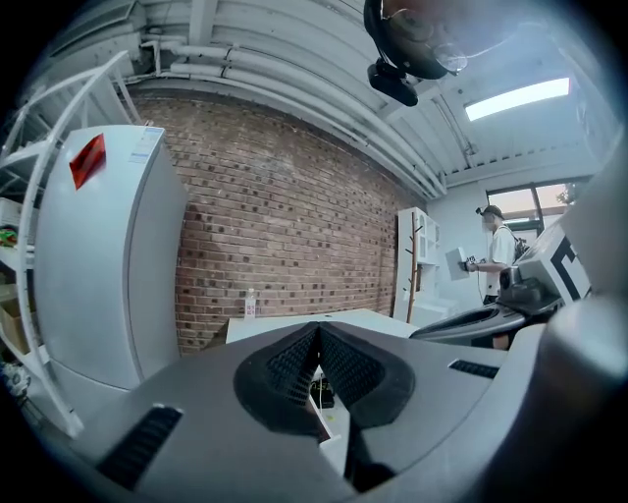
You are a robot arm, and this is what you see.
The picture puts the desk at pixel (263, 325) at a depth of 0.83 metres.
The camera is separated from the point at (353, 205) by 1.40 metres.
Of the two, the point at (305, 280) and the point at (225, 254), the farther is the point at (305, 280).
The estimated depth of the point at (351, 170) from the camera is 1.42 metres.
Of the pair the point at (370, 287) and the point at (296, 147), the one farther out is the point at (370, 287).
